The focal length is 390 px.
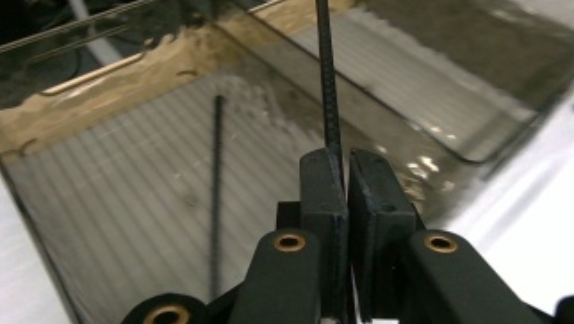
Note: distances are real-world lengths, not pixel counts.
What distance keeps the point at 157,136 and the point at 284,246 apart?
0.843 ft

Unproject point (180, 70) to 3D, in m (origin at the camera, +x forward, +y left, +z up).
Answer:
(0.344, 0.093, 0.081)

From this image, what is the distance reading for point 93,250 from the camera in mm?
250

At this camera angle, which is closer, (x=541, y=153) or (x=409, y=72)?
(x=541, y=153)

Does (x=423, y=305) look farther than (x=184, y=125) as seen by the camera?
No

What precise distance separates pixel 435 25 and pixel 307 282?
1.189 feet

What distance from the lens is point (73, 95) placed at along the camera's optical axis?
0.30 m

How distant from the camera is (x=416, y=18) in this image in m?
0.38

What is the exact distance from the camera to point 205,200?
0.889ft

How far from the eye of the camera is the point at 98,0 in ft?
5.42

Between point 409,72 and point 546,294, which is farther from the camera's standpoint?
point 409,72

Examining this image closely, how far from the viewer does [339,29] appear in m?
0.41

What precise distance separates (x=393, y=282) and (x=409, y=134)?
5.99 inches

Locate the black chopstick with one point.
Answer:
(327,77)

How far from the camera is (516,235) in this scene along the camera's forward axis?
0.833ft

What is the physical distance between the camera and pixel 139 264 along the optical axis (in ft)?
0.80

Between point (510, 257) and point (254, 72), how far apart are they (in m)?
0.21

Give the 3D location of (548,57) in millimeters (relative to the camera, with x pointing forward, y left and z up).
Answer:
(292, -206, 82)
